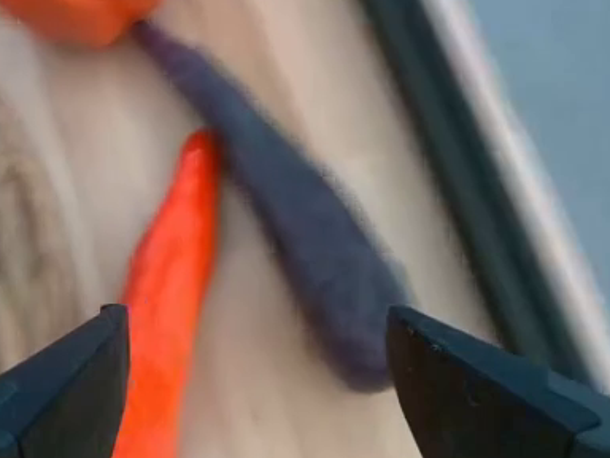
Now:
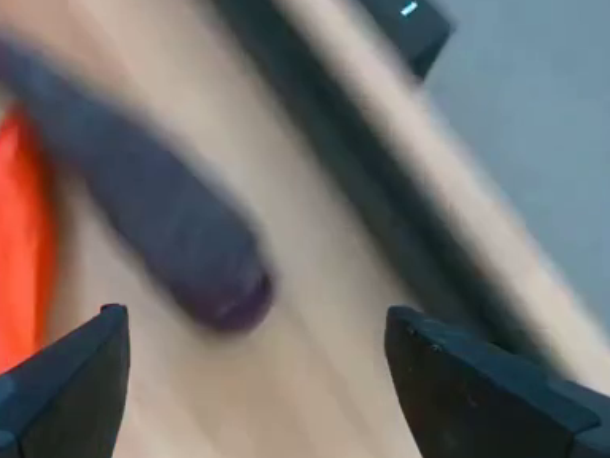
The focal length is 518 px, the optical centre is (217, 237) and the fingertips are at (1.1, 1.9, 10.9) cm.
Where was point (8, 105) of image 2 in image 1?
[197, 127]
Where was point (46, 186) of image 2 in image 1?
[220, 205]
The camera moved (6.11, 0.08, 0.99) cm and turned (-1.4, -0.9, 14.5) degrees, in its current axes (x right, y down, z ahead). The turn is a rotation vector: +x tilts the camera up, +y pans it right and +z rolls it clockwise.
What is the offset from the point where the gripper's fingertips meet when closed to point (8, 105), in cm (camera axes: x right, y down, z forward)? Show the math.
Same point in image 1: (197, 127)
Lens distortion: small
Corrected for the turn = (197, 127) rotated by (1.4, 0.9, -14.5) degrees = (176, 121)
Shift in x = 176 - 8 = 168 px
Pixels from centre = 176 - 217 = -41 px
Depth = (focal length * move right - pixels from centre * move ahead) / shift = (518 * 6.11 - (-41) * 0.99) / 168 = (3164.98 - (-40.59)) / 168 = 3205.57 / 168 = 19.1 cm
Right of the camera = (x - centre x) * depth / focal length = (8 - 217) * 19.1 / 518 = -7.7 cm
Down from the camera = (y - centre y) * depth / focal length = (105 - 237) * 19.1 / 518 = -4.9 cm
Offset = (right, down, depth) - fingertips = (-7.7, -4.9, 19.1) - (1.1, 1.9, 10.9) = (-8.8, -6.8, 8.2) cm
Between the fingers? no
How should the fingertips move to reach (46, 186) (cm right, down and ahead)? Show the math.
Same point in image 1: (220, 205)
Lens distortion: small
Corrected for the turn = (220, 205) rotated by (1.4, 0.9, -14.5) degrees = (218, 192)
Shift in x = 218 - 46 = 172 px
Pixels from centre = 218 - 217 = 1 px
Depth = (focal length * move right - pixels from centre * move ahead) / shift = (518 * 6.11 - 1 * 0.99) / 172 = (3164.98 - 0.99) / 172 = 3163.99 / 172 = 18.4 cm
Right of the camera = (x - centre x) * depth / focal length = (46 - 217) * 18.4 / 518 = -6.1 cm
Down from the camera = (y - centre y) * depth / focal length = (186 - 237) * 18.4 / 518 = -1.8 cm
Offset = (right, down, depth) - fingertips = (-6.1, -1.8, 18.4) - (1.1, 1.9, 10.9) = (-7.2, -3.7, 7.5) cm
Between the fingers? no
